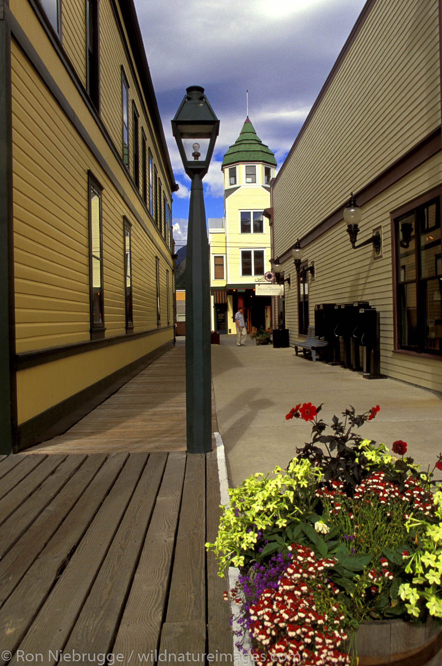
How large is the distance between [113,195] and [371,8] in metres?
6.07

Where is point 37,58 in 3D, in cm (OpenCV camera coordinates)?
(-188, -282, 509)

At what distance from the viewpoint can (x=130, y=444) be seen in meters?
4.83

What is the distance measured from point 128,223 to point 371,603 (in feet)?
34.5

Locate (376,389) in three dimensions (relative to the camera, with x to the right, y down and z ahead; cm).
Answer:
(249, 91, 791)

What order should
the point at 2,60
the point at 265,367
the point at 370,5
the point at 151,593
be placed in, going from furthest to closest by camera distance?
the point at 265,367
the point at 370,5
the point at 2,60
the point at 151,593

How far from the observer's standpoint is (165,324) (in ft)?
69.4

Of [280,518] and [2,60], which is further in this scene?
[2,60]

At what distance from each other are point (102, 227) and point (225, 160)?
2761 centimetres

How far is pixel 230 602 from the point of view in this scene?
2.16 metres

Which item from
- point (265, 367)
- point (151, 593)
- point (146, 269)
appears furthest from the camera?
point (146, 269)

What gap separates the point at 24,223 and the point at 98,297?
3.49m

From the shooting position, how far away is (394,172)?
27.9 feet

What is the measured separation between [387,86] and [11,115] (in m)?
6.92

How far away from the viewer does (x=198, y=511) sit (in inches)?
121

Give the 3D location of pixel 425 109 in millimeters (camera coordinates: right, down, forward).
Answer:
(3002, -3293, 7297)

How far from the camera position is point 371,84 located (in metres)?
9.60

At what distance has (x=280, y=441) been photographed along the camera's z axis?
4980mm

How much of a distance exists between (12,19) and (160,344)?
14.1 meters

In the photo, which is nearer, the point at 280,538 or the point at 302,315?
the point at 280,538

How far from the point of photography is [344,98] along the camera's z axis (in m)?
11.4

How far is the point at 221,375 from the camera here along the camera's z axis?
10.7 m

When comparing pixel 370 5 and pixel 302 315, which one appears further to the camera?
pixel 302 315
